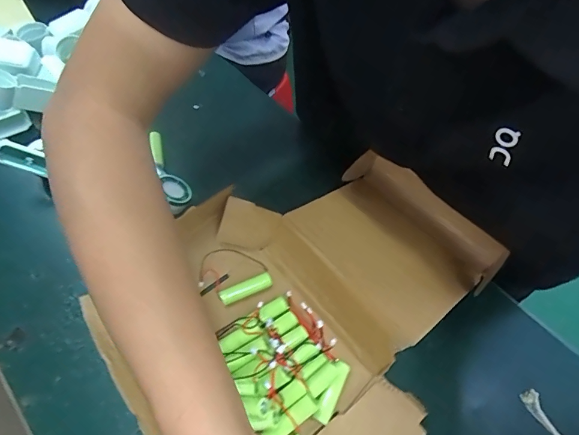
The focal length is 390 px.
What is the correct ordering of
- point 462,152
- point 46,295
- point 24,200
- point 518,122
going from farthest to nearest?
point 24,200, point 46,295, point 462,152, point 518,122

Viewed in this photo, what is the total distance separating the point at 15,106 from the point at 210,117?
0.21 m

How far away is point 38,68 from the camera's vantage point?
1.496 feet

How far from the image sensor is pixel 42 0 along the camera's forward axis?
0.56 m

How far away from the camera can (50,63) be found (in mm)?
477

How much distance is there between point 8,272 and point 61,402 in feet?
0.47

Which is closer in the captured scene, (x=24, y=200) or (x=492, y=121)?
(x=492, y=121)

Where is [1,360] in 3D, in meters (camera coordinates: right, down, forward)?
(-0.244, 0.121, 0.328)

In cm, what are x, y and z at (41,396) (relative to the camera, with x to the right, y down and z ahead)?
(-20.2, 14.5, 31.7)

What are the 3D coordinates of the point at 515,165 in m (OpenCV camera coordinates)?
(0.123, -0.028, 0.217)

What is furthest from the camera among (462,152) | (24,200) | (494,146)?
(24,200)

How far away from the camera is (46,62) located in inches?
18.56

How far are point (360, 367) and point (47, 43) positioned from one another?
0.52 m

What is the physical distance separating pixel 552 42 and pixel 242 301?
0.30 meters

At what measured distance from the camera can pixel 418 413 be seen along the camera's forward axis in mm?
322

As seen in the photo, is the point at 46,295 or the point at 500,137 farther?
the point at 46,295

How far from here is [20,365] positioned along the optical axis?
1.073ft

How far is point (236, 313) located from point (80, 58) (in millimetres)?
240

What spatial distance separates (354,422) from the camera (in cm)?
31.9

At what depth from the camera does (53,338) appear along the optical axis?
339mm

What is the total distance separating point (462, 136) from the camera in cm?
23.4

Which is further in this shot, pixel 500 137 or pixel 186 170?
pixel 186 170

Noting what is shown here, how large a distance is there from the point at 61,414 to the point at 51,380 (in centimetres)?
2.9
